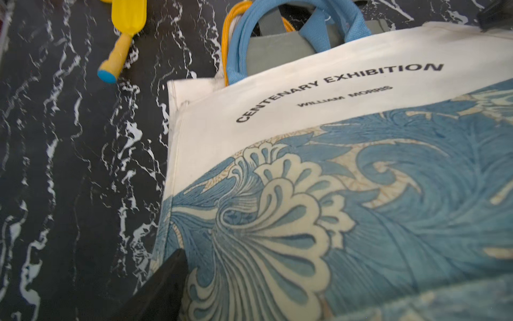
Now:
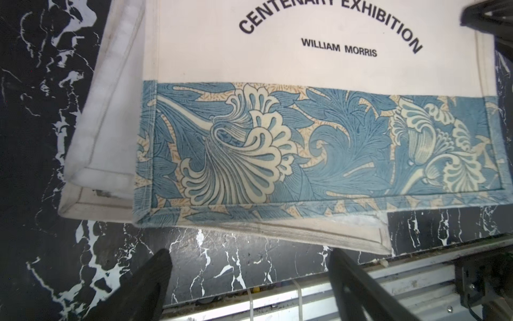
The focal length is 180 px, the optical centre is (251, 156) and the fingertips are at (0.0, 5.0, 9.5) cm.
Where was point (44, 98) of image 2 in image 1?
[113, 194]
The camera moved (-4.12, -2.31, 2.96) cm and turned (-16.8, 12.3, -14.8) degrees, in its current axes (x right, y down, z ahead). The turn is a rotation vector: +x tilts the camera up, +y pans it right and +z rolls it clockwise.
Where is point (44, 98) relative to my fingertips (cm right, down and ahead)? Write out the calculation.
Match in image 1: (113, 194)
Lens distortion: small
With the camera's turn undone = (113, 194) rotated by (16.8, -12.3, 14.8) degrees = (37, 92)
Parallax in x = 37 − 44 = -7 px, too small to triangulate
Depth by eye ≈ 17.4 cm
Right of the camera ≈ -20.1 cm
Down from the camera ≈ -5.3 cm
Offset = (right, down, depth) − fingertips = (-20.1, -5.3, 17.4) − (0.0, 5.0, 9.5) = (-20.1, -10.3, 7.9) cm
Would the fingertips close on that exact spot? no
